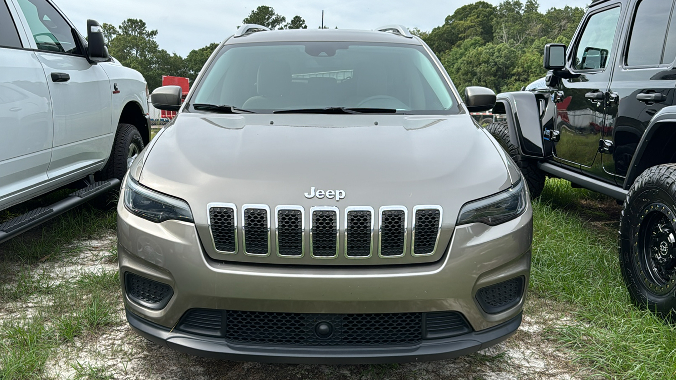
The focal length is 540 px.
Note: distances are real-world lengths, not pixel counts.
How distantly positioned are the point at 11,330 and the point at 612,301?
322 cm

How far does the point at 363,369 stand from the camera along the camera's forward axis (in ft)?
8.16

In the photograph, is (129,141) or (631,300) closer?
(631,300)

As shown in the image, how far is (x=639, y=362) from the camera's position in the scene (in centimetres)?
247

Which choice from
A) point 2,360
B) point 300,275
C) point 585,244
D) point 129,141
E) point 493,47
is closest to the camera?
point 300,275

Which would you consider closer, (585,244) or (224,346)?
(224,346)

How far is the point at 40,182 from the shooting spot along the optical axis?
11.3ft

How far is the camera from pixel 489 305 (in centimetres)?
213

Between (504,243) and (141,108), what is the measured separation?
4195 millimetres

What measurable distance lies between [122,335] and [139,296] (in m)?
0.72

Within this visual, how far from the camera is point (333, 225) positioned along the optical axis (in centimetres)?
195

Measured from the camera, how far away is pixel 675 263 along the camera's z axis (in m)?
2.75

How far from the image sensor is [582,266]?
3.69m

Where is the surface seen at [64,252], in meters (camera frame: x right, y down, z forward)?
(-2.01, 0.46, 3.90)

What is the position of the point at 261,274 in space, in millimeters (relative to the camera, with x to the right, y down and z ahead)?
(-273, 303, 1919)

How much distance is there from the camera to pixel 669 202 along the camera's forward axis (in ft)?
8.92

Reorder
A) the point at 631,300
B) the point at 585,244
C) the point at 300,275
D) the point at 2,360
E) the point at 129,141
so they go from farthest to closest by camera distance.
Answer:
the point at 129,141
the point at 585,244
the point at 631,300
the point at 2,360
the point at 300,275

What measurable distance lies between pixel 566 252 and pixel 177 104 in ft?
9.39

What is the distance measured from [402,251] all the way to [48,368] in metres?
1.68

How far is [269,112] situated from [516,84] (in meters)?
65.4

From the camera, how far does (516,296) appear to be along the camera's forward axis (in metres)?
2.22

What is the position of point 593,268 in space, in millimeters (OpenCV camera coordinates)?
(1688, 522, 3644)
